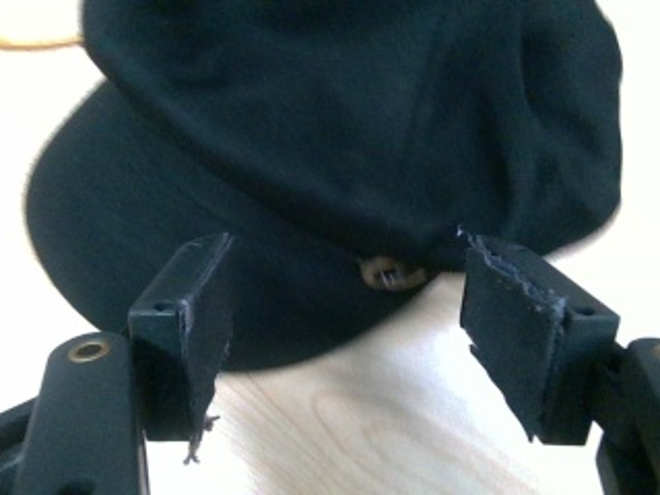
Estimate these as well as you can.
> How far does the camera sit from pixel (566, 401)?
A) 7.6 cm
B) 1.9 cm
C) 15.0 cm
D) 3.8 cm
A) 7.6 cm
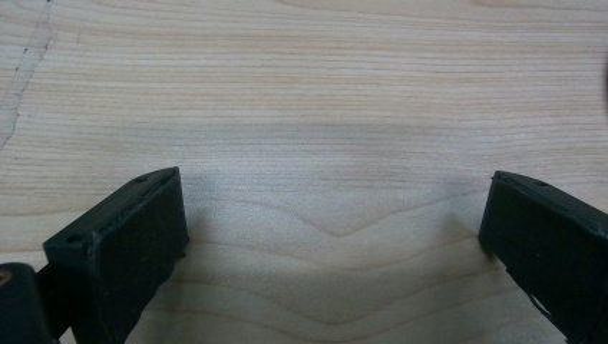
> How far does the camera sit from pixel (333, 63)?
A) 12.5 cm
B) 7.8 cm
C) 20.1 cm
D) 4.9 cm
A) 12.5 cm
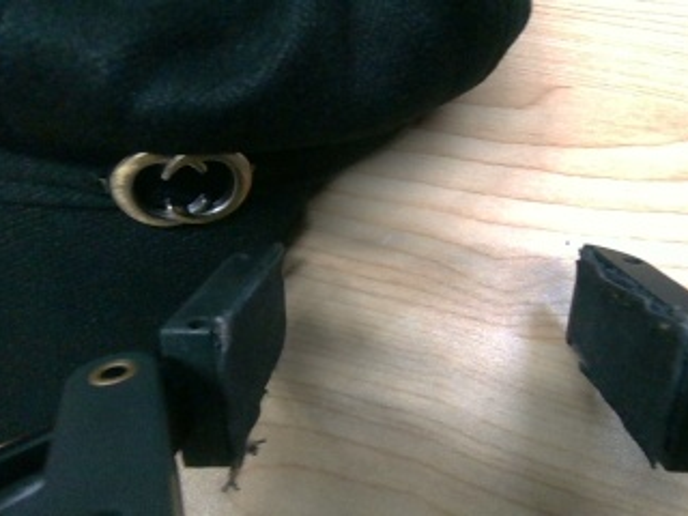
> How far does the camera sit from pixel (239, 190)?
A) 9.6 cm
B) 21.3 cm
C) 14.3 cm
C) 14.3 cm
